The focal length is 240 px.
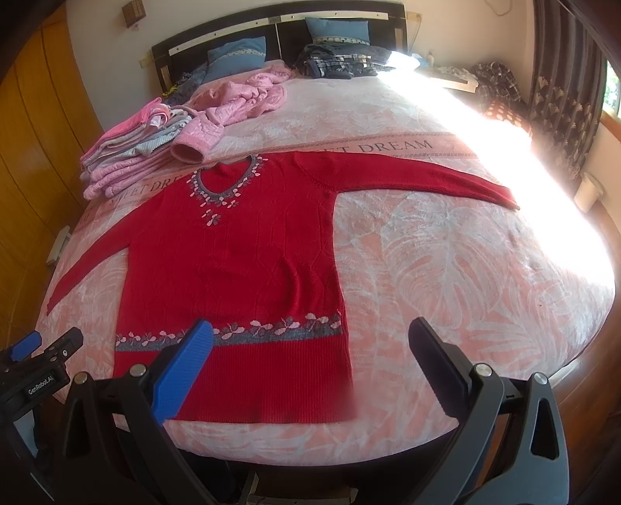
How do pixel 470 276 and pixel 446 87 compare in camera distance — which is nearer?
pixel 470 276

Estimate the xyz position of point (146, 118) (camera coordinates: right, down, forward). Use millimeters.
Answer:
(-516, -428, 520)

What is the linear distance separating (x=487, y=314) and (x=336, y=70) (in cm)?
135.0

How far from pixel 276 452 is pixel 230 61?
178.7cm

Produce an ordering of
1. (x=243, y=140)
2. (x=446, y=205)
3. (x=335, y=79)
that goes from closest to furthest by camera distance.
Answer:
(x=446, y=205) < (x=243, y=140) < (x=335, y=79)

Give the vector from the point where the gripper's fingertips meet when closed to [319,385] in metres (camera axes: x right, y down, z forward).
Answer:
(0.008, 0.118, 0.123)

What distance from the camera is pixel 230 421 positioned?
228mm

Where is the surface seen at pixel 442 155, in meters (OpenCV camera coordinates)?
(0.335, -0.254, 0.505)

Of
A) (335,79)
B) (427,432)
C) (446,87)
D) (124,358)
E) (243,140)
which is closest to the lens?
(427,432)

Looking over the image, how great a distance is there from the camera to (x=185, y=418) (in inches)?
8.96

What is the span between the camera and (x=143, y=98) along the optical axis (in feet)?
4.399

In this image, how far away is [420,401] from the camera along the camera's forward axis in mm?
221

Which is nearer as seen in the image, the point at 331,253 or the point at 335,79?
the point at 331,253

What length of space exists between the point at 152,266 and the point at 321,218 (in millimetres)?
334

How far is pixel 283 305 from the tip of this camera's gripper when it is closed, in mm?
202

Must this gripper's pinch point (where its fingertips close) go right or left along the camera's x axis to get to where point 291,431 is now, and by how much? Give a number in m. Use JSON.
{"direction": "left", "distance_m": 0.025}

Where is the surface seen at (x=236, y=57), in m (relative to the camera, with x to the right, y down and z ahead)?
(-0.489, -1.280, 1.088)

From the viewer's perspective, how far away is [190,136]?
55.9 centimetres

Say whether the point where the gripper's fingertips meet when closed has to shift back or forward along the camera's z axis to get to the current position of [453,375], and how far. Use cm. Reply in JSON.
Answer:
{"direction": "back", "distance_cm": 6.2}

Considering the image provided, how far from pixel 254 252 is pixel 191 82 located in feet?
4.738

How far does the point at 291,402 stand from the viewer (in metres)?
0.241

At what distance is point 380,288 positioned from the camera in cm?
32.3

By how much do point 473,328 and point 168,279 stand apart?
0.488 meters

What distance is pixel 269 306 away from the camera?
32.5 cm

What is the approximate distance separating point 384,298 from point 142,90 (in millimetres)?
2350

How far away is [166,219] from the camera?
46.7cm

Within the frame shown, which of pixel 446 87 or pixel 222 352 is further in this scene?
pixel 446 87
